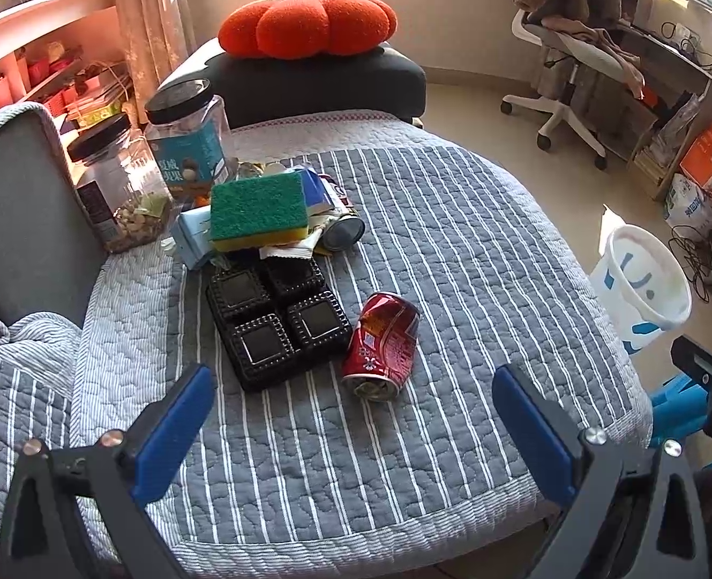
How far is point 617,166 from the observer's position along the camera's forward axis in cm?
114.8

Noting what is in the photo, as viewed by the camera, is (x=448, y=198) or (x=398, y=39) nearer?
(x=448, y=198)

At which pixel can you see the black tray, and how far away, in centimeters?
(276, 326), 27.0 centimeters

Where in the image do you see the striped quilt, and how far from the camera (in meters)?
[420,237], 0.397 meters

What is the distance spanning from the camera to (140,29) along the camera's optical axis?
0.752 metres

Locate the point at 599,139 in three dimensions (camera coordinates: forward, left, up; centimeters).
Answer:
(127.6, -131.8, 78.7)

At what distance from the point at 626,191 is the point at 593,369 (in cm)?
127.0

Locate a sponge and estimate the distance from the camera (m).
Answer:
(258,212), 0.272 m

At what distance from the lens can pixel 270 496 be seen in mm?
225

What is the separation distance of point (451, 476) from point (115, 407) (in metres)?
0.321

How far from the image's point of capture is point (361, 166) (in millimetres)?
465

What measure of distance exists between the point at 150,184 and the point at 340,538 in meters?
0.553

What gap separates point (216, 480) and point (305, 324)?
6.33 inches

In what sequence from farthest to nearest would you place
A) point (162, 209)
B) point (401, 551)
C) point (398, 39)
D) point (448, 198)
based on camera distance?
point (398, 39) → point (448, 198) → point (162, 209) → point (401, 551)

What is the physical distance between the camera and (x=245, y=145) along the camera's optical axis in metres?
0.499

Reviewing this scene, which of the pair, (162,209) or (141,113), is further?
(141,113)

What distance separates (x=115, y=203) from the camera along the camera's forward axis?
317 mm

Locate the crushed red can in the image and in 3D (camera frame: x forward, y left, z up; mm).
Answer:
(381,346), at (275, -22, -48)

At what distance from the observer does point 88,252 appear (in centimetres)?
30.8

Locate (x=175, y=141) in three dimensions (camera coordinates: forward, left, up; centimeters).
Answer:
(33.0, 22.1, 17.8)

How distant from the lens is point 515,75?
56.41 inches
